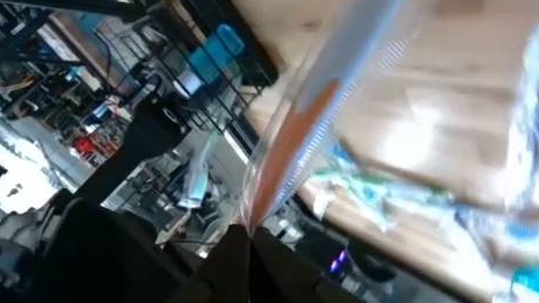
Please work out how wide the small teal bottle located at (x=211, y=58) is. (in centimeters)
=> 3.8 cm
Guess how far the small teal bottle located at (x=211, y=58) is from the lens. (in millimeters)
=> 416 mm
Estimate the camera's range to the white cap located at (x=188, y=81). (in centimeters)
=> 42.5 cm
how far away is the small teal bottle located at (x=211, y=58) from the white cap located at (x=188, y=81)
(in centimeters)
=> 3.6 cm
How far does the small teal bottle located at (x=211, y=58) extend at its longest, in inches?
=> 3.6 in
